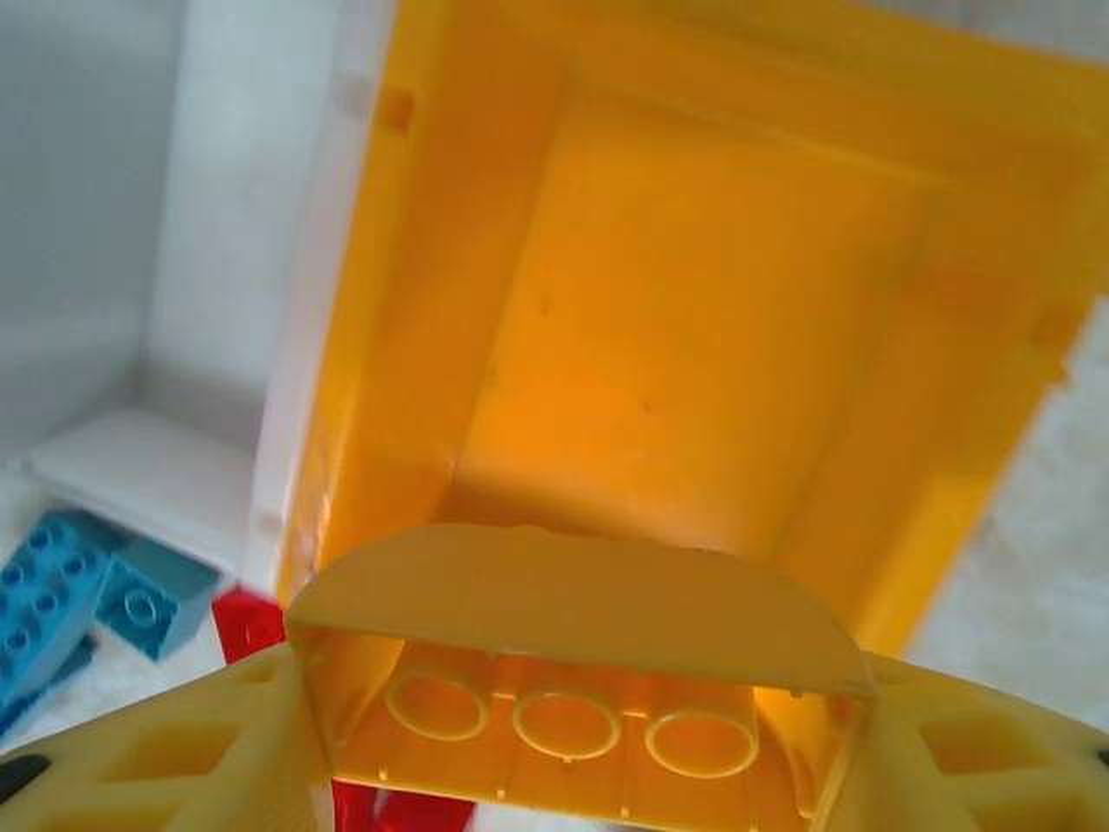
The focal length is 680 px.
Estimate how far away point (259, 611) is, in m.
0.229
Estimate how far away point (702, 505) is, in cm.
20.1
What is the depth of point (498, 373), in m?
0.206
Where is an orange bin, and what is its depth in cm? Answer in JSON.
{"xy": [721, 276], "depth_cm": 18.4}
